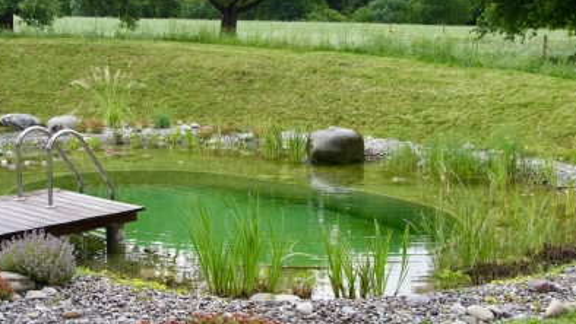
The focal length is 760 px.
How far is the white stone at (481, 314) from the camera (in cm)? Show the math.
Edge pixels: (466, 308), (494, 318)
Physical span ≈ 18.3 cm
Span in the image = √((494 - 466)² + (318 - 308)²) = 30 px
Depth = focal length · physical span / span in the image = 760 · 18.3 / 30 = 463.6 cm
